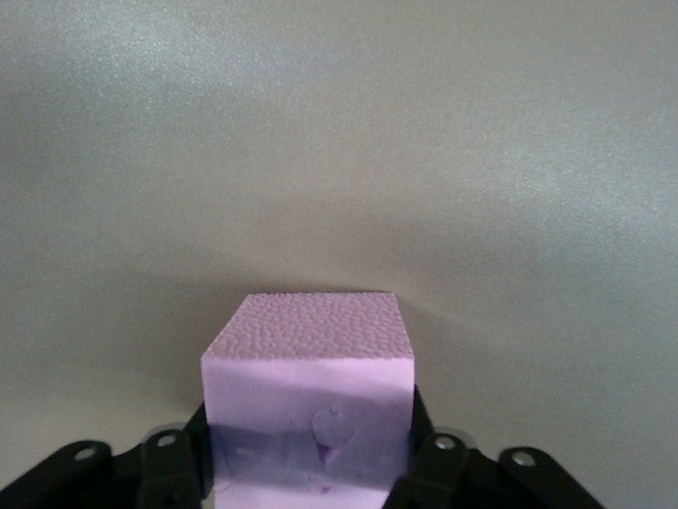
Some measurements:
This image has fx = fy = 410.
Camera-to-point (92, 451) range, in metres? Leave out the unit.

0.105

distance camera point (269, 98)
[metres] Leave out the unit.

0.153

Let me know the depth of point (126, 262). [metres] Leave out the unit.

0.170

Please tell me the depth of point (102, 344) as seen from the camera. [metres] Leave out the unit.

0.179

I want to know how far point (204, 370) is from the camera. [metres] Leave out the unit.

0.117

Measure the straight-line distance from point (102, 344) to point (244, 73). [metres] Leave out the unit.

0.129

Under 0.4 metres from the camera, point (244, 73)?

yes

